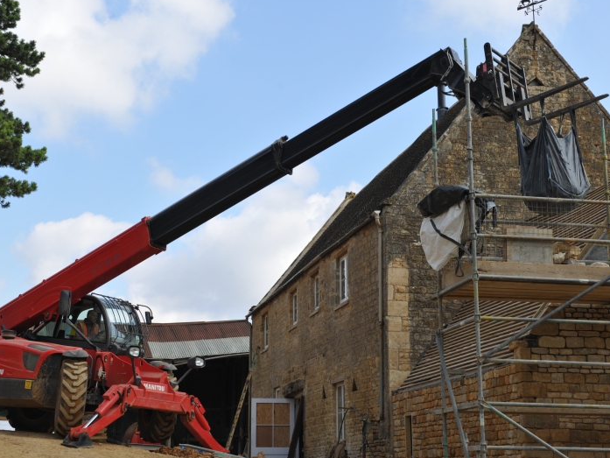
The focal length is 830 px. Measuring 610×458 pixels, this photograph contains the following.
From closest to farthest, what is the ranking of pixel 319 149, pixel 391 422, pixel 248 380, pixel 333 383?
pixel 319 149, pixel 391 422, pixel 333 383, pixel 248 380

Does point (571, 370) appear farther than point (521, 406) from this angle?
Yes

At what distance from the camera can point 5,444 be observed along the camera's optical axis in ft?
34.9

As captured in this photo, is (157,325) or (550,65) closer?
(550,65)

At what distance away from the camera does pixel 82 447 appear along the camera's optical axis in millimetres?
11083

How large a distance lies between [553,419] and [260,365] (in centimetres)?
1431

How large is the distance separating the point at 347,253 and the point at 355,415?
3574 millimetres

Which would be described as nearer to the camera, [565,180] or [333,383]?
[565,180]

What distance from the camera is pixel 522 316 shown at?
13.0 m

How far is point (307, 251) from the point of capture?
26.4m

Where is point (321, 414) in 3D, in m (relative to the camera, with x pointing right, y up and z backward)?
(0.38, -4.27, -19.34)

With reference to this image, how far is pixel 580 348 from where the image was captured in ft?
40.4

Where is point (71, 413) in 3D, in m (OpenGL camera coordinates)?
(-3.25, -2.57, -11.61)

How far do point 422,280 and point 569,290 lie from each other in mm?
6083

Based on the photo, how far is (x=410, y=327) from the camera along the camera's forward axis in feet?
53.3

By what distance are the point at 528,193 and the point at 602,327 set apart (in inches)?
102

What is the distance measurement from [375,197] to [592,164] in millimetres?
5068

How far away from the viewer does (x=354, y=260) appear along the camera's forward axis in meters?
18.2

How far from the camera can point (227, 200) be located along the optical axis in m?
12.2

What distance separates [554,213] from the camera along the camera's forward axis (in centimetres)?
1571

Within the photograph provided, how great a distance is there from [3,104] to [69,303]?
55.4 feet

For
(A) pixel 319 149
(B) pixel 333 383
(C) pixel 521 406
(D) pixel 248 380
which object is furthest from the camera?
(D) pixel 248 380

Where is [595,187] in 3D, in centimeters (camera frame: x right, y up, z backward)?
(622, 88, -1795)
